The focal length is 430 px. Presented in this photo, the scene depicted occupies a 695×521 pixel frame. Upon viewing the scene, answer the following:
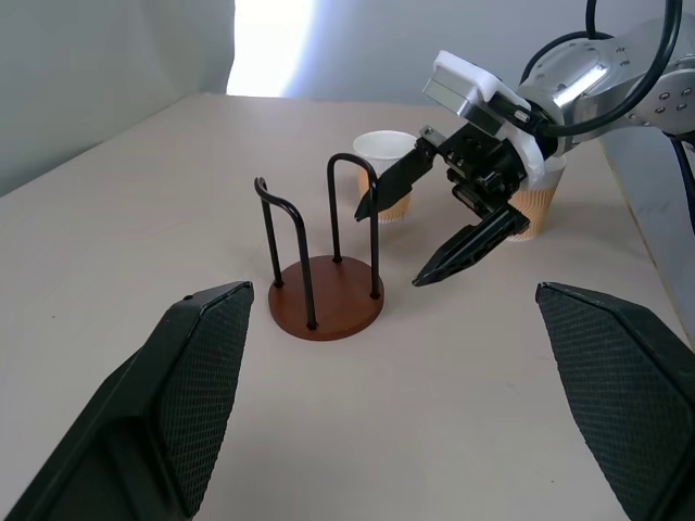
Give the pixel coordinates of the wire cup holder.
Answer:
[326, 267]

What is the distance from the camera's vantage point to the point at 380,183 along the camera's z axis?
0.334 metres

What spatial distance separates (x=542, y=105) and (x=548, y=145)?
2.8 centimetres

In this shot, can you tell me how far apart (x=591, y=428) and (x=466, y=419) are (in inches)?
8.47

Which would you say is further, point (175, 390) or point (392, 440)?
point (392, 440)

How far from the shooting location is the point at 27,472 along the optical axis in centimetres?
27.4

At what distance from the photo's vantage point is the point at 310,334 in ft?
1.125

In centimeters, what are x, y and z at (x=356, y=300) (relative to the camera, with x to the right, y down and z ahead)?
(0.8, 3.2, 36.9)

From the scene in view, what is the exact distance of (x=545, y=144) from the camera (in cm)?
29.2

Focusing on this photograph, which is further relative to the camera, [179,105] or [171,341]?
[179,105]

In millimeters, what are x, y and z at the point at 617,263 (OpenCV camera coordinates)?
(254, 1, 399)

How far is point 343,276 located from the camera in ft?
1.288

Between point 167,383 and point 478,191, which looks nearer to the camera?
point 167,383

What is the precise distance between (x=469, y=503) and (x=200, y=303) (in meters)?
0.232

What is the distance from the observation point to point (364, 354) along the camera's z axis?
1.085 feet

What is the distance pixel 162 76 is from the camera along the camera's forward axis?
76.7 cm

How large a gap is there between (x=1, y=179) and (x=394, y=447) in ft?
2.012

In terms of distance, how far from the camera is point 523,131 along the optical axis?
26.4cm
